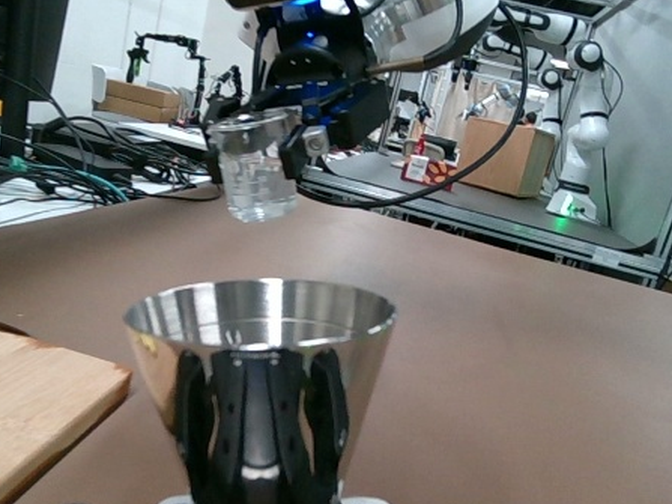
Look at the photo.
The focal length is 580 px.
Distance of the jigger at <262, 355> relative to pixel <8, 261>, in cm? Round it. Around 56 cm
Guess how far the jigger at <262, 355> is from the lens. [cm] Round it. Around 9 cm
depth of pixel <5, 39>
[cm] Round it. Around 93 cm
